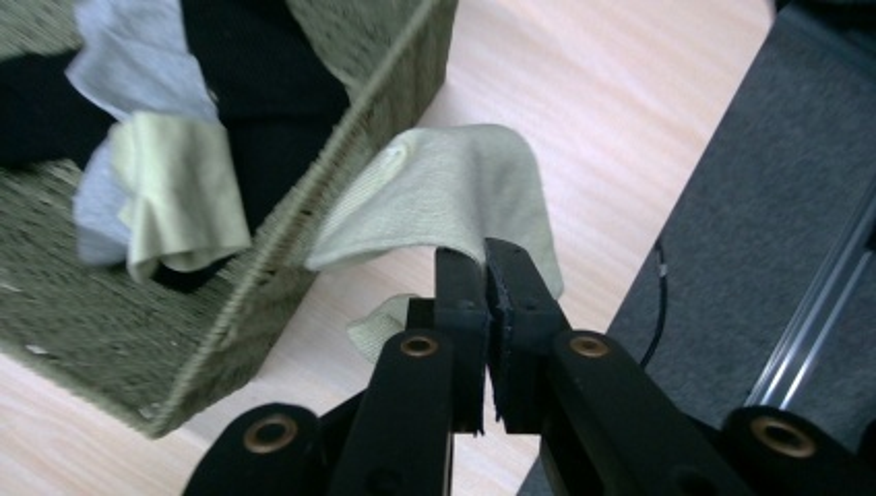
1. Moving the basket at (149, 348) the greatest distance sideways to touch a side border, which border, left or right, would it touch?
right
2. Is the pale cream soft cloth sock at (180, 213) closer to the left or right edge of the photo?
left
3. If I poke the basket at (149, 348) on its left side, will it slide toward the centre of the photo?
yes
